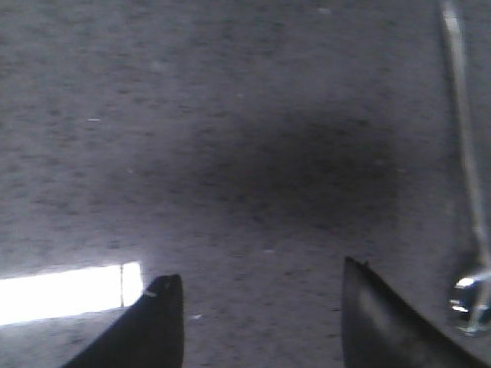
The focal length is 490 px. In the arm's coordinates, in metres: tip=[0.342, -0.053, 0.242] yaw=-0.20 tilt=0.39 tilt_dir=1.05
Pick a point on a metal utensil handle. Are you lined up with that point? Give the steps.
Metal utensil handle: pixel (451, 15)
Going straight down, the gripper lands at: (233, 243)
Error right in the picture ≈ 0.118 m
Error up in the picture ≈ 0.116 m
Picture right, in the arm's axes = (cos(yaw), sin(yaw)) = (cos(-0.20), sin(-0.20)) = (0.980, -0.199)
Picture up, in the arm's axes = (-sin(yaw), cos(yaw)) = (0.199, 0.980)
Move = error right · picture right + error up · picture up = 0.118 · (0.980, -0.199) + 0.116 · (0.199, 0.980) = (0.139, 0.090) m
Goal = tip + move = (0.342, -0.053) + (0.139, 0.090) = (0.481, 0.037) m
Distance to move = √(0.139² + 0.090²) = 0.166 m
Lined up (within 0.02 m)? 0.166 ≥ 0.02, so no
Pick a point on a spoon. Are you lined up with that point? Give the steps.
Spoon: pixel (482, 296)
Going straight down, the gripper lands at: (233, 243)
Error right in the picture ≈ 0.133 m
Error up in the picture ≈ -0.033 m
Picture right, in the arm's axes = (cos(yaw), sin(yaw)) = (cos(-0.20), sin(-0.20)) = (0.980, -0.199)
Picture up, in the arm's axes = (-sin(yaw), cos(yaw)) = (0.199, 0.980)
Move = error right · picture right + error up · picture up = 0.133 · (0.980, -0.199) + (-0.033) · (0.199, 0.980) = (0.124, -0.059) m
Goal = tip + move = (0.342, -0.053) + (0.124, -0.059) = (0.466, -0.112) m
Distance to move = √(0.124² + (-0.059)²) = 0.137 m
Lined up (within 0.02 m)? 0.137 ≥ 0.02, so no
